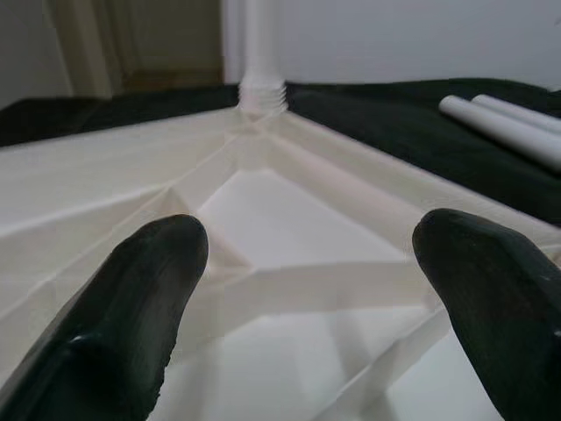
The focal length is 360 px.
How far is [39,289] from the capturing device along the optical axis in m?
0.18

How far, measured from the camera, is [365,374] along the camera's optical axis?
0.514ft

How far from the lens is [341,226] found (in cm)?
26.4

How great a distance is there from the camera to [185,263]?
0.09m

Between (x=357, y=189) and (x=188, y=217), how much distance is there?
221mm

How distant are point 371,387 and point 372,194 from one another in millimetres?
167

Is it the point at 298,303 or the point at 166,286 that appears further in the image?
the point at 298,303

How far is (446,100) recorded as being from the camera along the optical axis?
1.696ft

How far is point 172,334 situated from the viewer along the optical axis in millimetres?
81

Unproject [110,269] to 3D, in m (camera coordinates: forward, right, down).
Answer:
(0.067, -0.032, 0.011)

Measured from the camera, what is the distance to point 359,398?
0.15 meters

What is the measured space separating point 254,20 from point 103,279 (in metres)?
0.34

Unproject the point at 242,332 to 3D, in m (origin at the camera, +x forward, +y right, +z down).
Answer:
(0.173, -0.020, 0.060)

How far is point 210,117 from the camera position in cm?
36.6

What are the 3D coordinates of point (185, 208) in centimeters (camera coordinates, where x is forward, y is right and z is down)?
(25.0, -6.9, -0.1)

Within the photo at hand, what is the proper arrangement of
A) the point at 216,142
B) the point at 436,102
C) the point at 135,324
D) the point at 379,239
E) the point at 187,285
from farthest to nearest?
the point at 436,102
the point at 216,142
the point at 379,239
the point at 187,285
the point at 135,324

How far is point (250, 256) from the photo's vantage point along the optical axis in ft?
0.73

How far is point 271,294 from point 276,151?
0.623ft

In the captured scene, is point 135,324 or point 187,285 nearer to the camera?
point 135,324

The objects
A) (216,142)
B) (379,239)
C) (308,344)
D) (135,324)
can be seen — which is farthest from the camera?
(216,142)

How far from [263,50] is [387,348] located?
11.61 inches

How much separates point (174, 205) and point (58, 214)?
0.248 feet

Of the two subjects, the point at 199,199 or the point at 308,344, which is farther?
the point at 199,199
